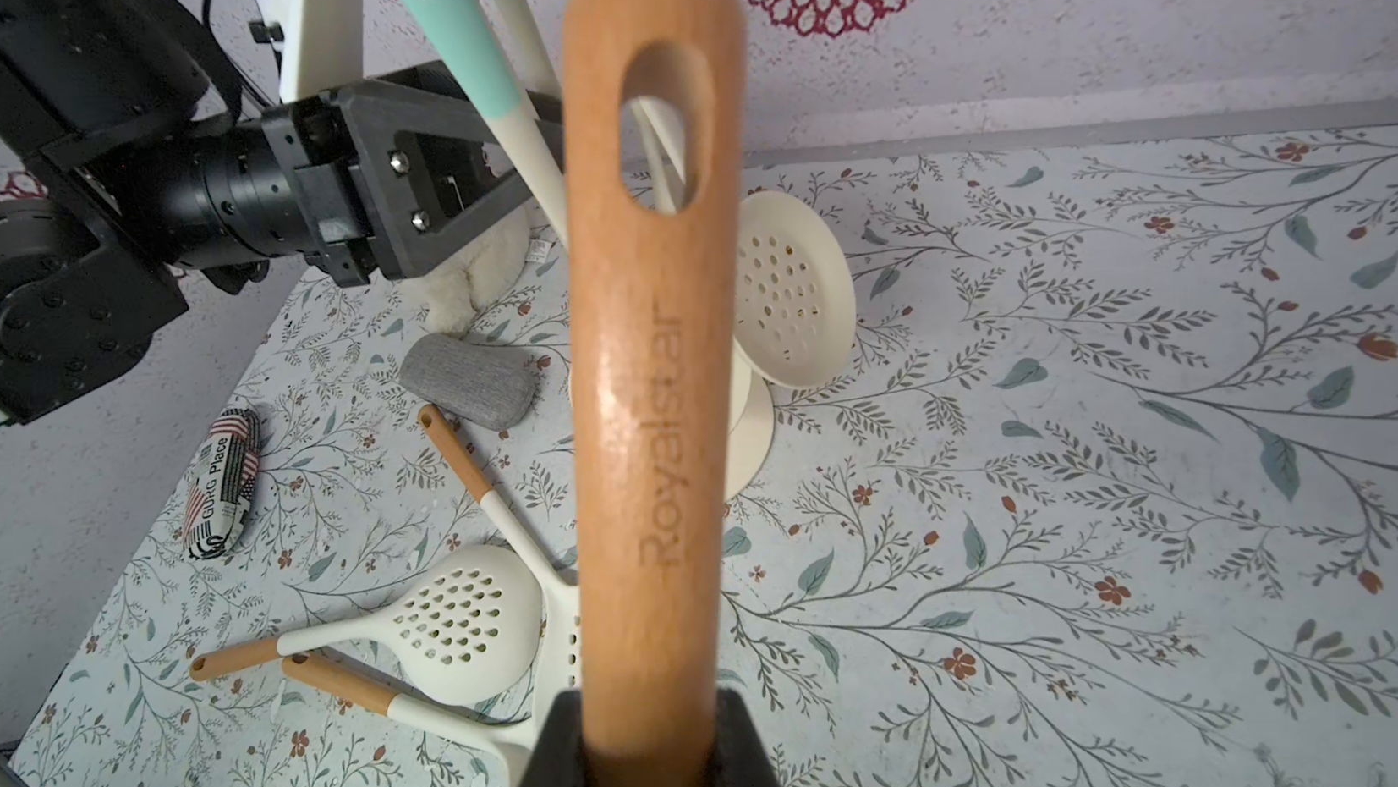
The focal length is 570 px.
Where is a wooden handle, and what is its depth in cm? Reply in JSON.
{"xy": [656, 17], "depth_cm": 5.8}
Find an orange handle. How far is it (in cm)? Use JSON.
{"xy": [307, 669], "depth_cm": 46.3}
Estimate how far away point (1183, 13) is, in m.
0.402
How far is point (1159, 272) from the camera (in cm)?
38.4
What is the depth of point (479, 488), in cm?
48.7
